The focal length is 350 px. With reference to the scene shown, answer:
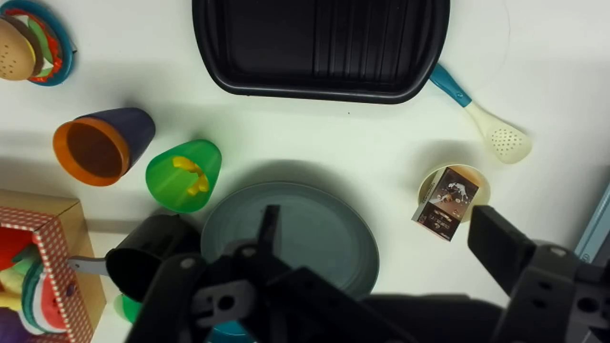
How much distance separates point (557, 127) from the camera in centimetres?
39.6

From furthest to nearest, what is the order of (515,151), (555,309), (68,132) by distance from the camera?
1. (515,151)
2. (68,132)
3. (555,309)

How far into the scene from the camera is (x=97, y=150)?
1.399 feet

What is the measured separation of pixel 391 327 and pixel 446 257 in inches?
18.54

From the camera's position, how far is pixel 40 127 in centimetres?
48.3

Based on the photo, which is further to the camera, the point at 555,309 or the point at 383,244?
the point at 383,244

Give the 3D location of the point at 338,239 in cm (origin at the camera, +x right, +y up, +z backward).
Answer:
(4.5, -9.5, -49.5)

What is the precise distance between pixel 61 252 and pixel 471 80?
0.568 m

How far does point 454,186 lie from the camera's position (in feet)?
1.336

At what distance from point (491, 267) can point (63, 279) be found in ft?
1.808

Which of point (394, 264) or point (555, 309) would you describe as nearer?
point (555, 309)

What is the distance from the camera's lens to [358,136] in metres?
0.431

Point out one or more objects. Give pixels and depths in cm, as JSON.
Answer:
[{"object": "dark brown printed box", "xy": [447, 203], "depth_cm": 40.5}, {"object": "cream slotted spoon", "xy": [508, 143], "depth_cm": 40.7}, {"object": "large grey-green plate", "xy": [324, 223], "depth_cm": 48.8}, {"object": "black tray", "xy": [329, 95], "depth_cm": 38.8}, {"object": "small cream bowl", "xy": [482, 195], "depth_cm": 41.7}]

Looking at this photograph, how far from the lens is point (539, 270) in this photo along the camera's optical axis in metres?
0.098

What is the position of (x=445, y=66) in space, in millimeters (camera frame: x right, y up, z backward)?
(152, 116, -381)

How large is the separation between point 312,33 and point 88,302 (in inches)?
21.10

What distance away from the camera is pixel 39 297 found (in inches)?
19.65

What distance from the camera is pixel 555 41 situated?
356mm
